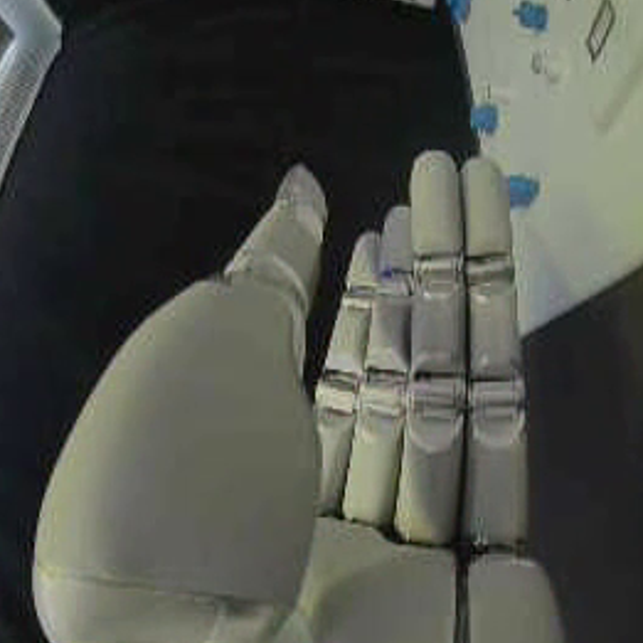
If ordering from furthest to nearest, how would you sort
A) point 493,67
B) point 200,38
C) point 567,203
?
point 200,38
point 493,67
point 567,203

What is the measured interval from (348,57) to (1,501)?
144.3 cm

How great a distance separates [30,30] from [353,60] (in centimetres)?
147.8

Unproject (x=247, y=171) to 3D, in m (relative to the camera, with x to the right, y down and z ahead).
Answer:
(-0.177, -0.297, 0.772)

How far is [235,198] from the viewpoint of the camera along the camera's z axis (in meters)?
0.76

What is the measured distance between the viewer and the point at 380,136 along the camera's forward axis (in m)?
0.76

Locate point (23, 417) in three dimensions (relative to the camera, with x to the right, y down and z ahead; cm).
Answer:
(-80.4, 21.8, 65.8)

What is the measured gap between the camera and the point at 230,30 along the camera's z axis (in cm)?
92.0

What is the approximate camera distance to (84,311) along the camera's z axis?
71.1 cm

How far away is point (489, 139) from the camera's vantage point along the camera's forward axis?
28.5 centimetres

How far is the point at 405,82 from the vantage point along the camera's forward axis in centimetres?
79.9

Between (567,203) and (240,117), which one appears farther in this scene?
(240,117)

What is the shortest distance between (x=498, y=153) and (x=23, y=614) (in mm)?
1256

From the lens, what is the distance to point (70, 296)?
2.376 ft

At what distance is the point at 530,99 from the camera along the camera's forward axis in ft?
0.63

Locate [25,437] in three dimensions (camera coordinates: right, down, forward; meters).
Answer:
(-0.786, 0.259, 0.646)

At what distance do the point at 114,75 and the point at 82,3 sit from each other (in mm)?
609

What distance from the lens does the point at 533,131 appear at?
0.19 meters

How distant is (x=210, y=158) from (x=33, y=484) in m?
0.85

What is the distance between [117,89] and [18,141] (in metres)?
0.50

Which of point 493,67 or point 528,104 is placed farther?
point 493,67

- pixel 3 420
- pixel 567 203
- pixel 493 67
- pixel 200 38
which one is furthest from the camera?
pixel 200 38

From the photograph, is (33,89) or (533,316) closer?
(533,316)
